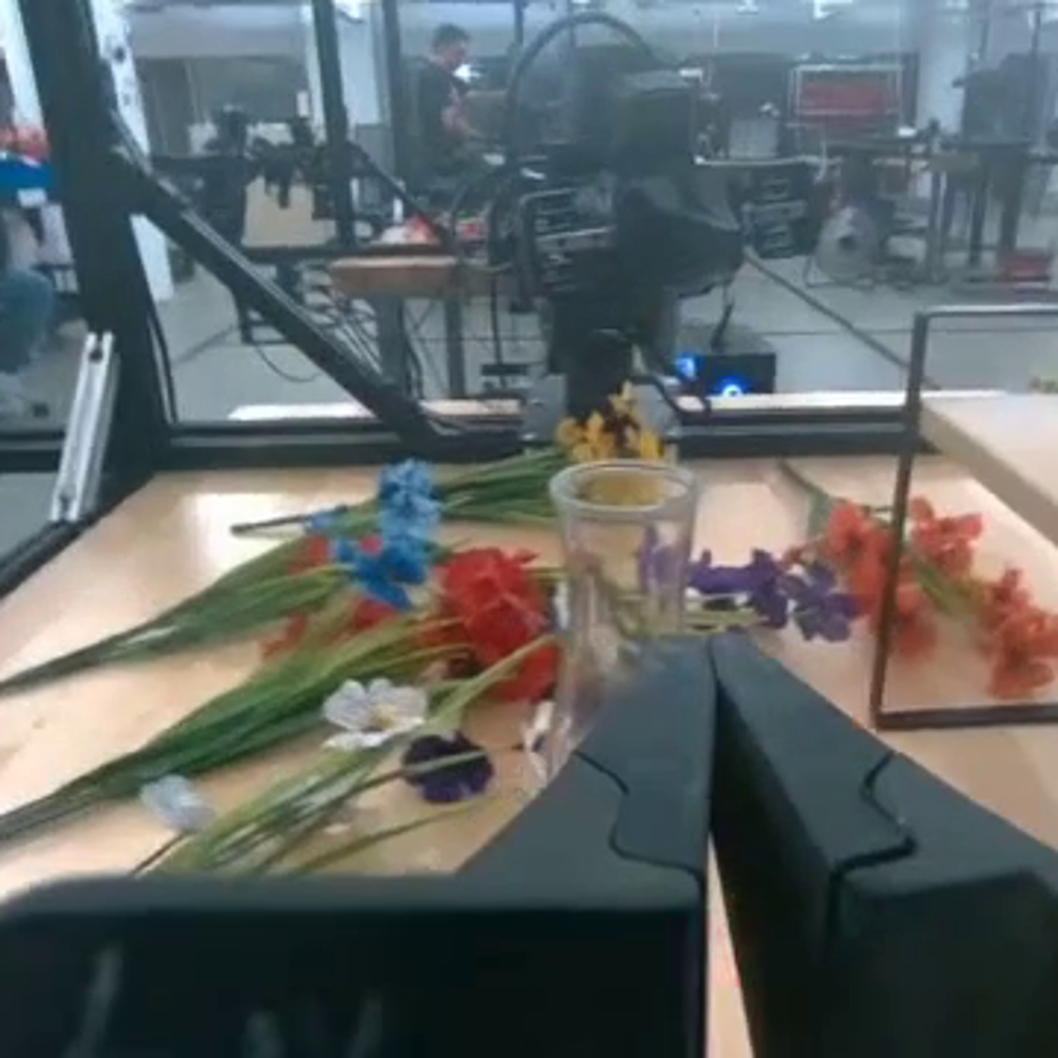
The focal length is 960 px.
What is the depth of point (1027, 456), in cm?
29.1
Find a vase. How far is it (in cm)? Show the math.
Pixel: (621, 592)
Opposite edges: (558, 617), (684, 624)
Apparent size = sqrt((684 - 558)^2 + (624 - 617)^2) = 126 px
Actual size: about 3.9 cm
Depth = focal length * actual size / apparent size = 960 * 3.9 / 126 = 29.7 cm
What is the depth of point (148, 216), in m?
0.680
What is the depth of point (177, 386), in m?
0.752
